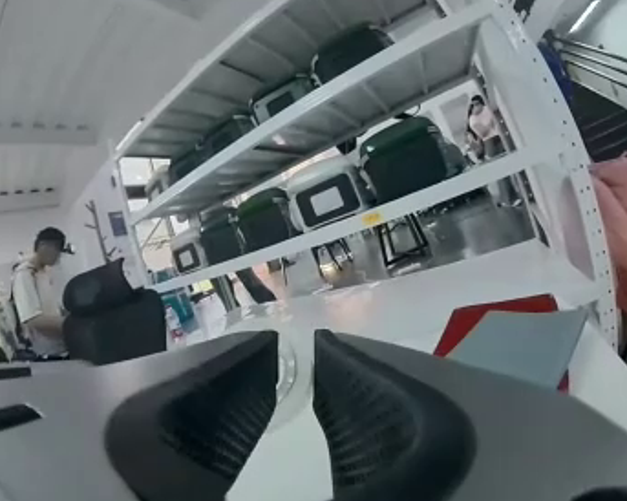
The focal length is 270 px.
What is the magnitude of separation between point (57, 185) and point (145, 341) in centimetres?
444.4

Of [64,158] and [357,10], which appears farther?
[64,158]

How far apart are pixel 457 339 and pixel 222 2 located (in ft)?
8.000

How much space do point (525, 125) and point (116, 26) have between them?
2.768 m

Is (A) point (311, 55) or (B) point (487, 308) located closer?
(B) point (487, 308)

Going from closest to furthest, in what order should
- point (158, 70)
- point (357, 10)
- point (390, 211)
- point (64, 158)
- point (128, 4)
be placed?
1. point (390, 211)
2. point (357, 10)
3. point (128, 4)
4. point (158, 70)
5. point (64, 158)

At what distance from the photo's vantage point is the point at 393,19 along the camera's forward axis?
1.155 metres

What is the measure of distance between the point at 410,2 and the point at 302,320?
176.8 cm

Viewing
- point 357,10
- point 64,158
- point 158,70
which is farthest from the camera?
point 64,158

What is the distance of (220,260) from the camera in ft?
4.891

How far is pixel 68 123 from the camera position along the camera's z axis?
2.182m

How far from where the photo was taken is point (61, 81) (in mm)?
1597

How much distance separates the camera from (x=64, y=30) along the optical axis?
3.802 feet

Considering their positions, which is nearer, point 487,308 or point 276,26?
point 487,308

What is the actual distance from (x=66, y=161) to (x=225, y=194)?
3125 mm

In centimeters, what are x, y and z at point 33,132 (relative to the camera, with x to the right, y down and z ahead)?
(-299.0, -112.3, 193.1)

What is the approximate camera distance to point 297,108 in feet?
2.929

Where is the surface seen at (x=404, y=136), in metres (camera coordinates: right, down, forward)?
(0.328, -0.390, 0.898)

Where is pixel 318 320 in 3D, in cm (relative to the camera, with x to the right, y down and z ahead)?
(2.9, 35.6, 141.5)

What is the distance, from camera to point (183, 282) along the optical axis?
54.54 inches

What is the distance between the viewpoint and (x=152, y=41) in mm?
1685

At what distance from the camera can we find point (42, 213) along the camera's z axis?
332.7 centimetres

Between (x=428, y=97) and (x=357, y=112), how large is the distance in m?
0.408
